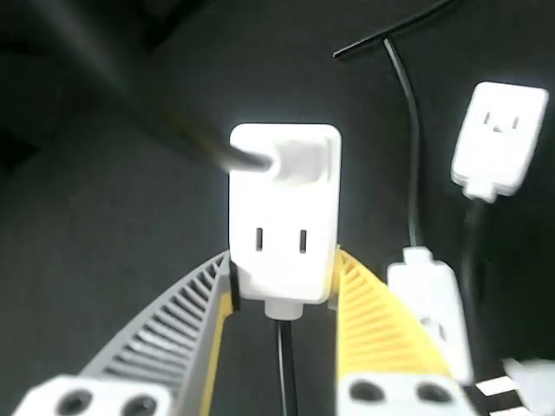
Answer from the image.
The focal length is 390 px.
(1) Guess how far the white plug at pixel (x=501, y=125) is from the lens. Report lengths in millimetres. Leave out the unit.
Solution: 191
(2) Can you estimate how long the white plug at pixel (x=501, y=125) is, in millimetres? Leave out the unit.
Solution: 58
